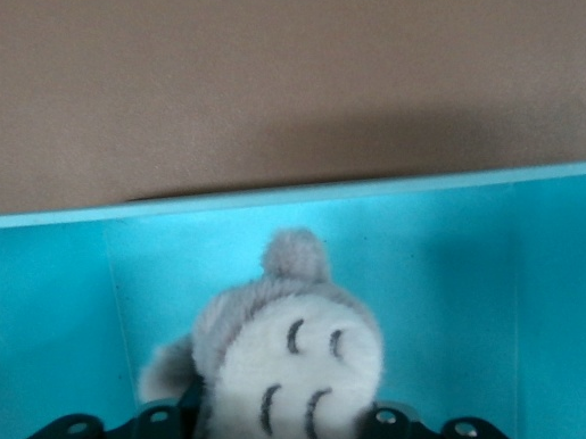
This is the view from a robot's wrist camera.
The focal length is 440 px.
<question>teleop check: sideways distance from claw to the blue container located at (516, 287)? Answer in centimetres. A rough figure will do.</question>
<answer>right by 12</answer>
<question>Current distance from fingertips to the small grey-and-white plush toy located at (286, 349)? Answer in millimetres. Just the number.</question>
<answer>61</answer>
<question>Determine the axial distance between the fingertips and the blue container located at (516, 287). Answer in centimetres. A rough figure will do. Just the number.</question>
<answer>8</answer>
